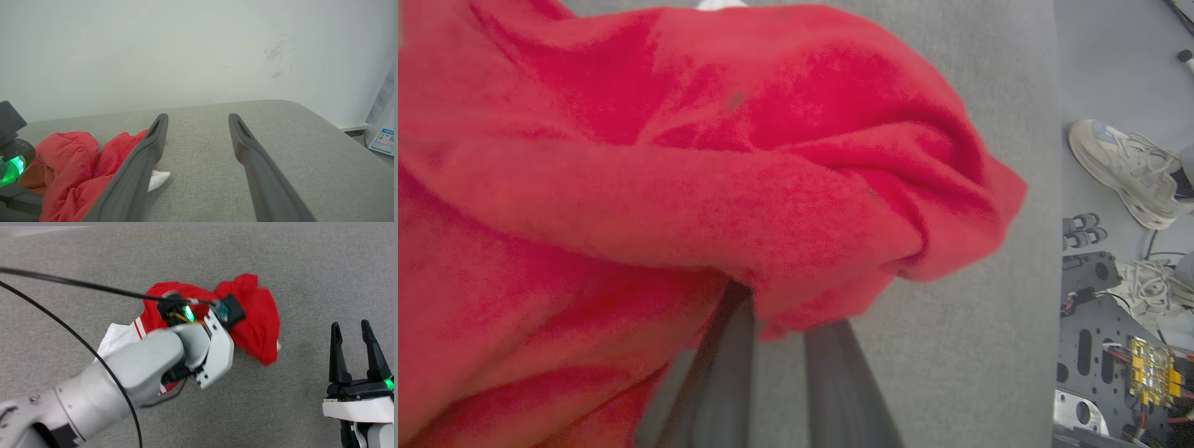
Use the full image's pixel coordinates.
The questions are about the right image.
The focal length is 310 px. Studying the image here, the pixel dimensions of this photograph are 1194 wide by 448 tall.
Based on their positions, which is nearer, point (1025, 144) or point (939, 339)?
point (939, 339)

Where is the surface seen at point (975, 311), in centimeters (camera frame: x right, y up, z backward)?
(9.0, -4.8, -14.8)

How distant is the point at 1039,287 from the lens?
16.8 cm

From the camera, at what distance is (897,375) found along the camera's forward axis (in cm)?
12.8

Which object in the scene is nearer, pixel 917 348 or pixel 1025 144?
pixel 917 348

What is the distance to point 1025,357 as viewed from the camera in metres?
0.153

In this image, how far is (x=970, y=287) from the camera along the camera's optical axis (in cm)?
15.1

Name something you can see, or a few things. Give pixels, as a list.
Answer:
- shoe (1125,164)

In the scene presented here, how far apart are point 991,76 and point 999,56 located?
2.5cm

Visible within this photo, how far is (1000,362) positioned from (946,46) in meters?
0.188

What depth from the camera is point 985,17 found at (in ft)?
0.708

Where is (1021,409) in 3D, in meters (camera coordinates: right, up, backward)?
(0.114, -0.098, -0.145)

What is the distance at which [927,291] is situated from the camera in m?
0.142

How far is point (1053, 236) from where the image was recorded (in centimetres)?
18.2

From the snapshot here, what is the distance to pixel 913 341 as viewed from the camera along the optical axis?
0.134 m

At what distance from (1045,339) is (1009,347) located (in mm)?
31

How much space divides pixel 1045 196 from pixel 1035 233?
0.098 ft
